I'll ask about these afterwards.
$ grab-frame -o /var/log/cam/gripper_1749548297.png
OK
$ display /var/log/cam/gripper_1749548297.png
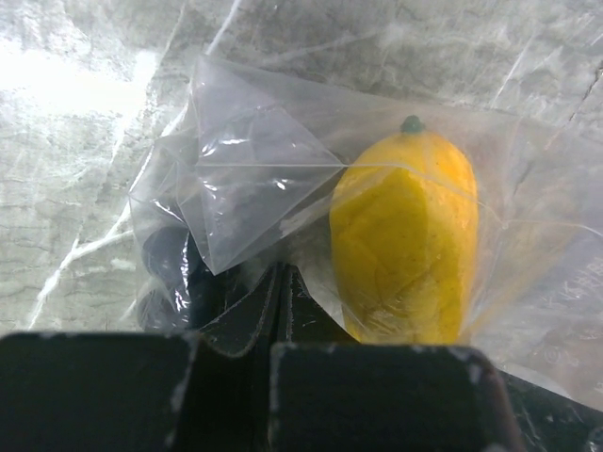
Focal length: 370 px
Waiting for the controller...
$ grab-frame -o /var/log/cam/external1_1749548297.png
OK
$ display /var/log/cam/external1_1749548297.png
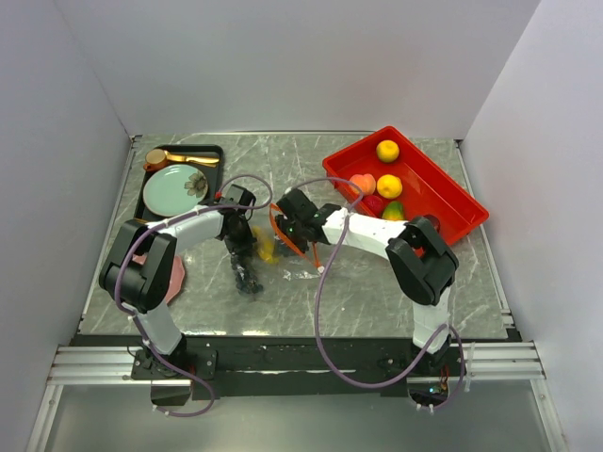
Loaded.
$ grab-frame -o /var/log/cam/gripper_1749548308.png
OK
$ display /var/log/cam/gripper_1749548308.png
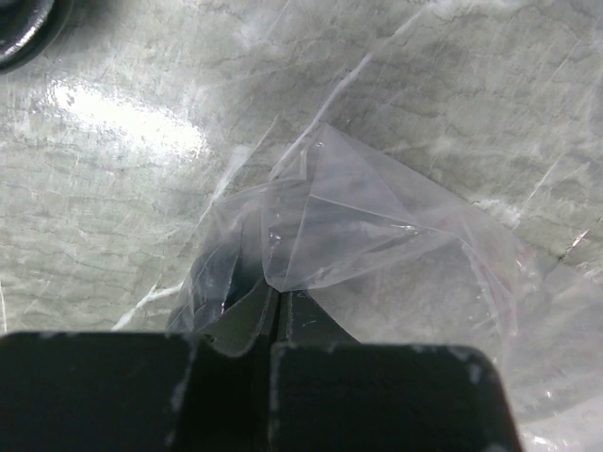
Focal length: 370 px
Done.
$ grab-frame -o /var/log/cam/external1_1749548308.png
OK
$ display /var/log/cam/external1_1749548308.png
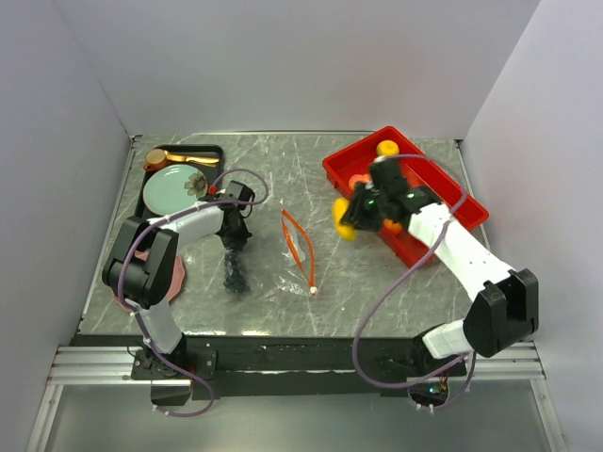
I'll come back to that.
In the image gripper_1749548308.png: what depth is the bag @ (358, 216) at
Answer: Approximately 5.7 inches.
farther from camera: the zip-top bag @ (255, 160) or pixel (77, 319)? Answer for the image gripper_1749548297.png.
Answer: Pixel (77, 319).
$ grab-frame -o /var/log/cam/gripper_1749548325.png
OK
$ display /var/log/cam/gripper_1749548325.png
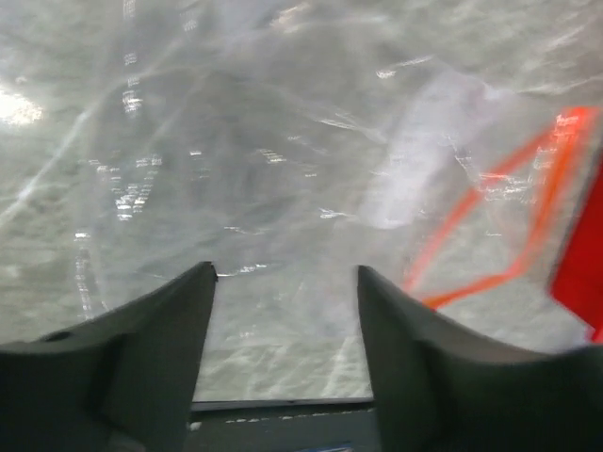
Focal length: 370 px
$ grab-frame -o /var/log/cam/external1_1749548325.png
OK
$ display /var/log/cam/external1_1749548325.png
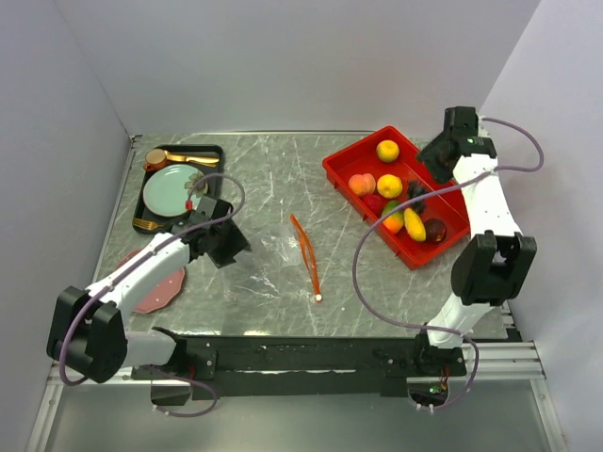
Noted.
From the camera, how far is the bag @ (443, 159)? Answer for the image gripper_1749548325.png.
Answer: Approximately 11.1 inches.
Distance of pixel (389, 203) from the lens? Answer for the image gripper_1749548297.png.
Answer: Approximately 4.3 inches.
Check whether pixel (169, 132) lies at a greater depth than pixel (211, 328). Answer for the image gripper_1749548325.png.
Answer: No.
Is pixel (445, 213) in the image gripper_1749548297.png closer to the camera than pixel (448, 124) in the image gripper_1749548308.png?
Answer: Yes.
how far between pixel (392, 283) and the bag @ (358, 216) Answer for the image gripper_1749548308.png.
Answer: Approximately 1.5 inches.
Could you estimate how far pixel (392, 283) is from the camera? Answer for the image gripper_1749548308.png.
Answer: Approximately 6.4 inches.
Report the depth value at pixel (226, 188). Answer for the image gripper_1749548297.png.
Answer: Approximately 5.0 inches.
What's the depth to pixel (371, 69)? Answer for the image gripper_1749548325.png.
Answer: Approximately 8.7 inches.
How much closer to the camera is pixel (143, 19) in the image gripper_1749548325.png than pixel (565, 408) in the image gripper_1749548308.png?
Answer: 2.6 inches.
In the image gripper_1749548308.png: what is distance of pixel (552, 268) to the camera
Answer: Approximately 6.5 inches.
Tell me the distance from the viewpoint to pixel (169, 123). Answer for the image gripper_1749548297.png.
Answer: Approximately 4.4 inches.
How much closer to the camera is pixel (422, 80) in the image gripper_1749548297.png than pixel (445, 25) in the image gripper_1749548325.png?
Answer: 4.2 inches.
